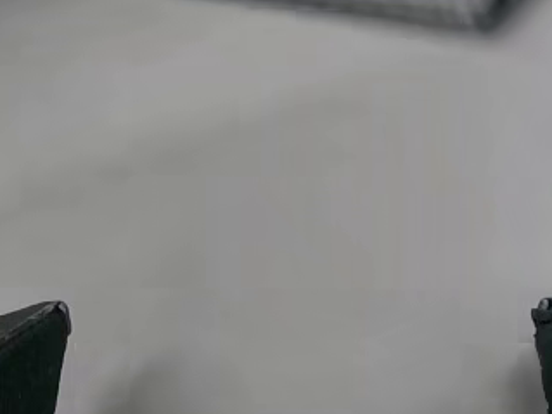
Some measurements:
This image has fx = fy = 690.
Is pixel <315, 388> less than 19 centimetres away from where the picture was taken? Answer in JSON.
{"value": true}
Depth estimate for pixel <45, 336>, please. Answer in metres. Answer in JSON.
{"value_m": 0.091}
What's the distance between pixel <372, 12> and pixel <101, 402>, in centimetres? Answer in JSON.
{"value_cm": 17.4}
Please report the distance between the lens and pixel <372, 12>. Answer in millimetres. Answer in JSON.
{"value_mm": 245}
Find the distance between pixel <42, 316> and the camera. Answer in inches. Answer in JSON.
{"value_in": 3.6}
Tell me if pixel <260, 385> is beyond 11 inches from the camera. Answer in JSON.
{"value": false}
